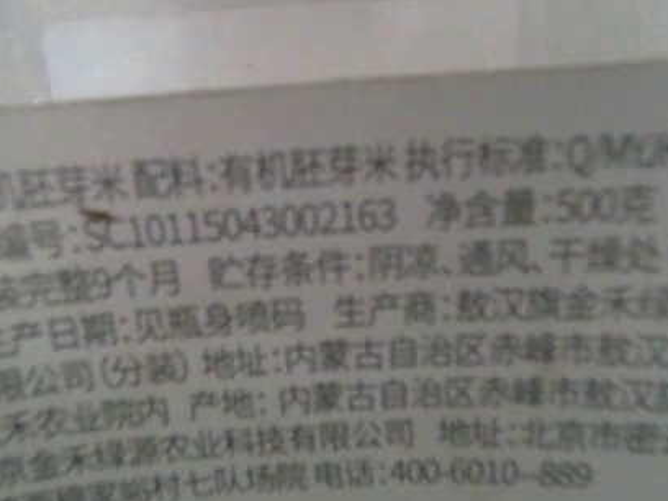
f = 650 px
Please tell me the depth of point (621, 28) as seen from the camera. No need to be exact.
It's about 0.17 m away.

Please give distance of point (138, 17) from point (621, 28). No need to be exact.
Best guess: 0.13 m.

How far is point (423, 48) from where the picture was taken? No need to be exact.
Around 0.17 m.

Say how far point (226, 2) is from point (102, 17). No need to be exact.
Roughly 0.03 m.

Point (226, 2): more than 0.3 m from the lens or not? Reply YES or NO.
NO

